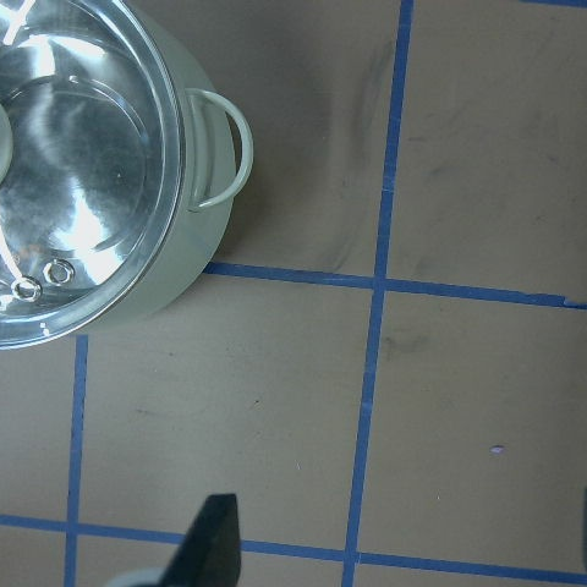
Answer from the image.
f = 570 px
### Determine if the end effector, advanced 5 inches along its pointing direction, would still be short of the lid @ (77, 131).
Yes

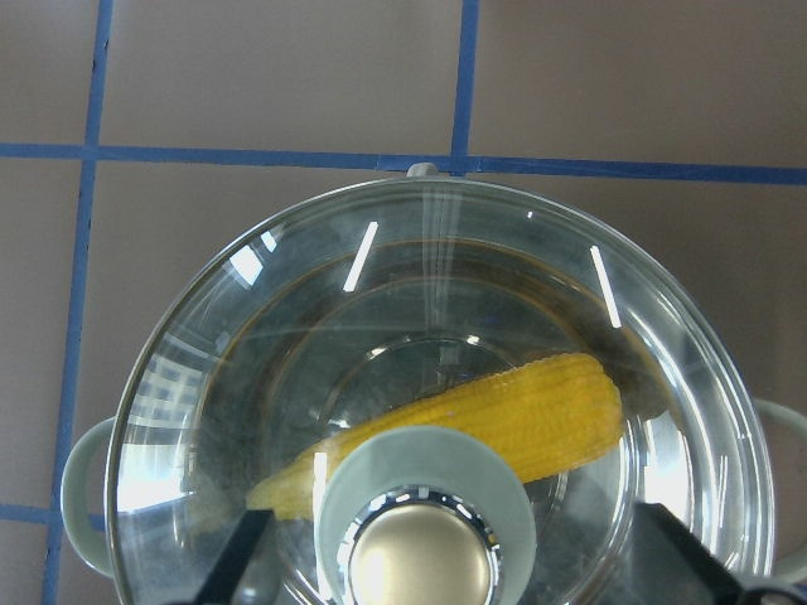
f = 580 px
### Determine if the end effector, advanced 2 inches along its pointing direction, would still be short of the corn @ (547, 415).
Yes

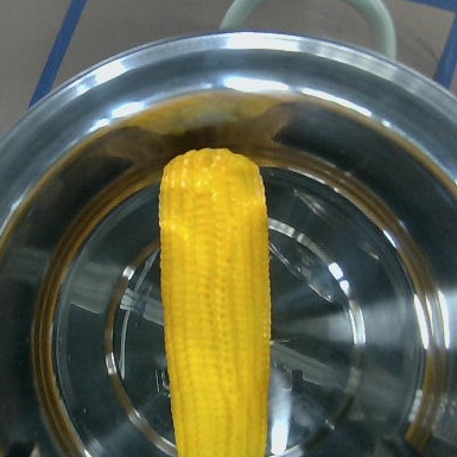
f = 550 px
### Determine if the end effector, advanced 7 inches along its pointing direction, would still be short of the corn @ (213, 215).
No

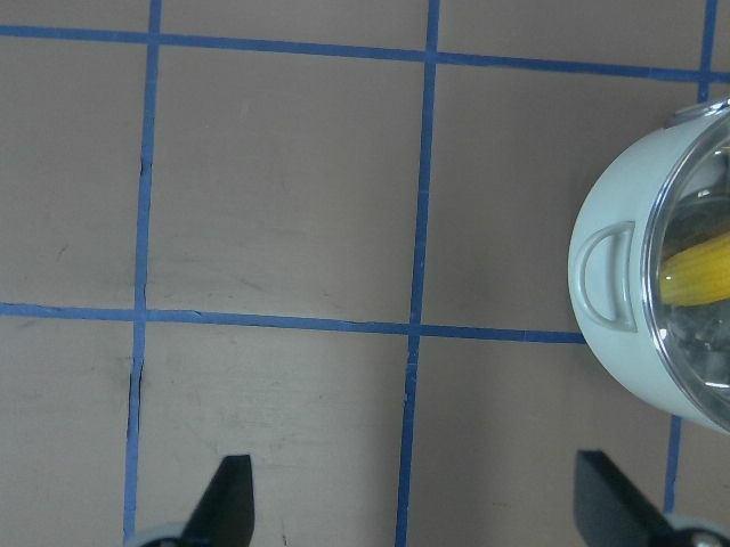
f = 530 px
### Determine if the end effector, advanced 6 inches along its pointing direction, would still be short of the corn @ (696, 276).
Yes

